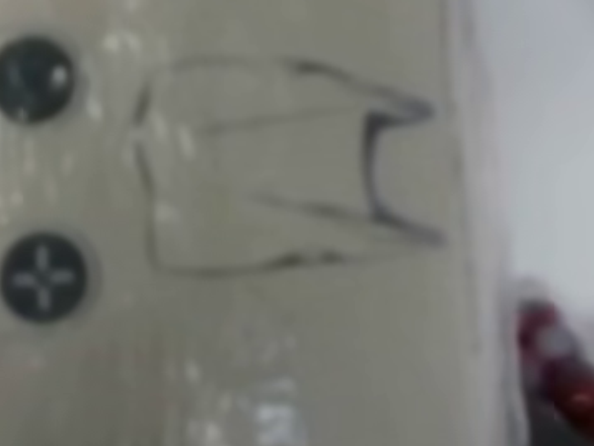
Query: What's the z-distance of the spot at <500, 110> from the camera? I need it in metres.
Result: 0.405
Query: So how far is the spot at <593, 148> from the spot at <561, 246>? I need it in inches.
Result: 1.6
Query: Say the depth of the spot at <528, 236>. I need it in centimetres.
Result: 39.5
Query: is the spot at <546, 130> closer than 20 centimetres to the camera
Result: no
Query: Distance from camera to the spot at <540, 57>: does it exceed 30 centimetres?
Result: yes
